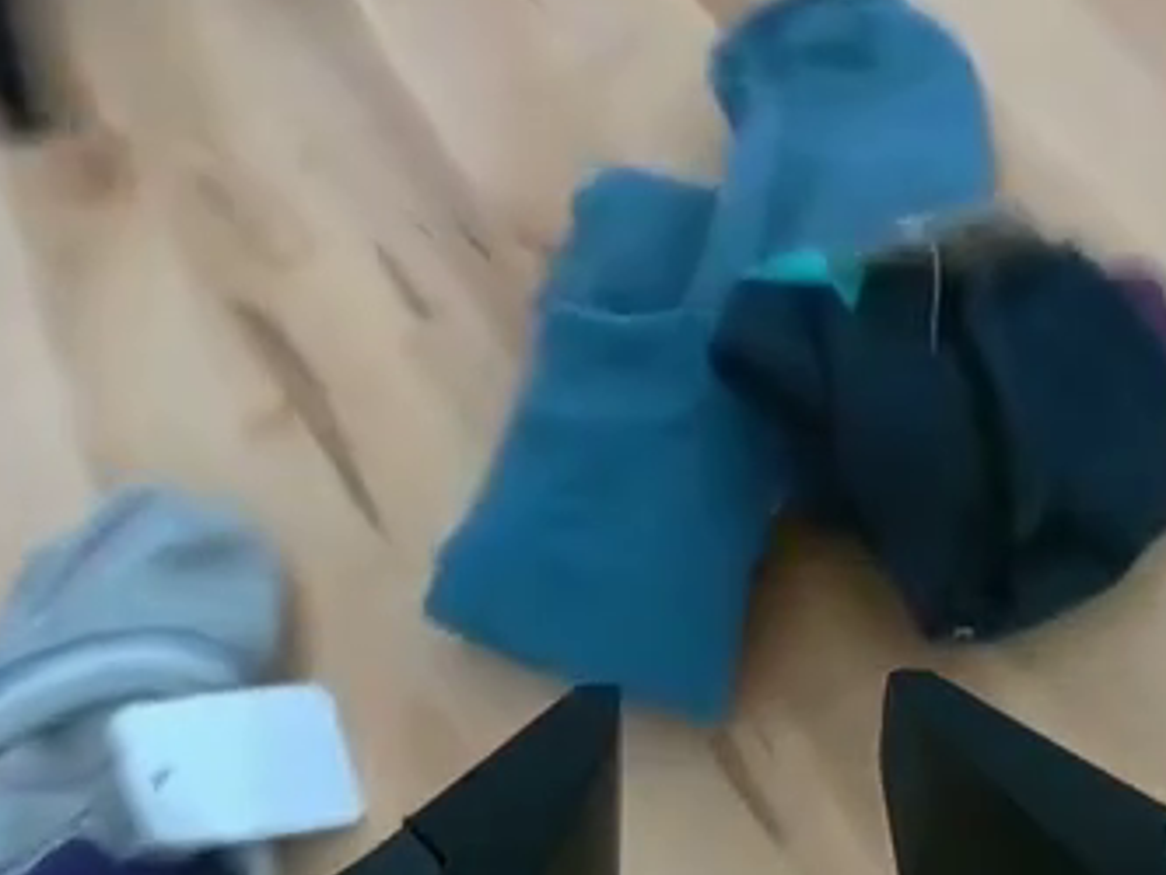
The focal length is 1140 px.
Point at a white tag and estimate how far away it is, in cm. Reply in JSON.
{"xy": [232, 768], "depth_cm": 24.6}
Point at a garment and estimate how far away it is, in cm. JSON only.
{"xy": [600, 554], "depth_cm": 23.8}
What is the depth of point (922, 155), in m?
0.28
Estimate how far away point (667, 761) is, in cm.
24.8
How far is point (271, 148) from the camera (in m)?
0.36
